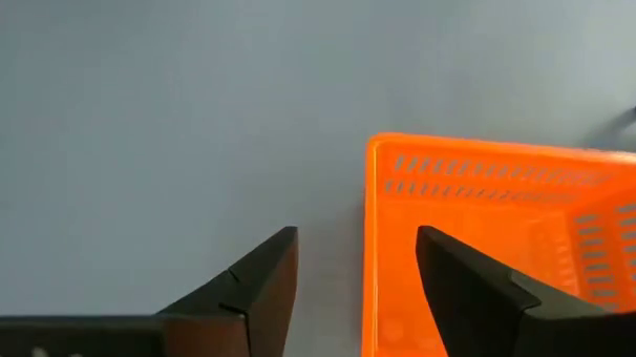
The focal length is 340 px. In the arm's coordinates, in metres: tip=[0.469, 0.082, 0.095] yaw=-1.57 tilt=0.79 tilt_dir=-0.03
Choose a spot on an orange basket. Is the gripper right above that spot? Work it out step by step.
Orange basket: at (560, 209)
Spot straight below the gripper: (345, 289)
Gap right in the image: about 0.138 m
Gap up in the image: about 0.050 m
Image right, in the arm's axes = (cos(yaw), sin(yaw)) = (cos(-1.57), sin(-1.57)) = (0.001, -1.000)
Image up, in the arm's axes = (-sin(yaw), cos(yaw)) = (1.000, 0.001)
Move = gap right * image right + gap up * image up = 0.138 * (0.001, -1.000) + 0.050 * (1.000, 0.001) = (0.050, -0.138) m
Goal = tip + move = (0.469, 0.082) + (0.050, -0.138) = (0.519, -0.056) m
Length of the move = sqrt(0.050^2 + (-0.138)^2) = 0.147 m
Lined up (within 0.02 m)? 0.147 >= 0.02, so no
